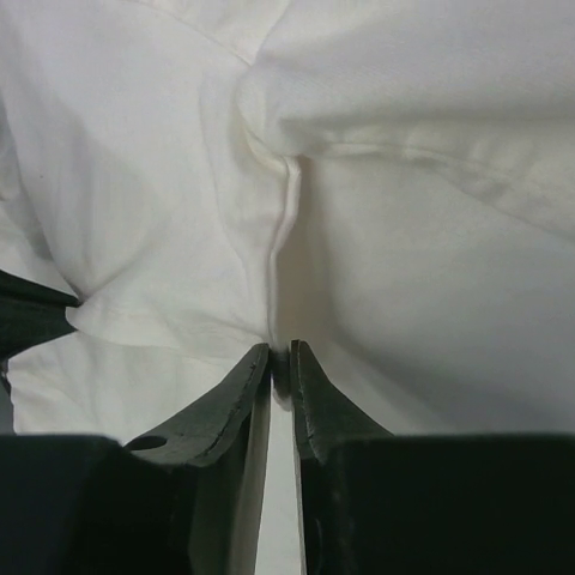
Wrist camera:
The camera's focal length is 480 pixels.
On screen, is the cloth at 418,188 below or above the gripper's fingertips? above
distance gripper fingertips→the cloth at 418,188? 6.6 centimeters
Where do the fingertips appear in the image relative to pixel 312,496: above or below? above
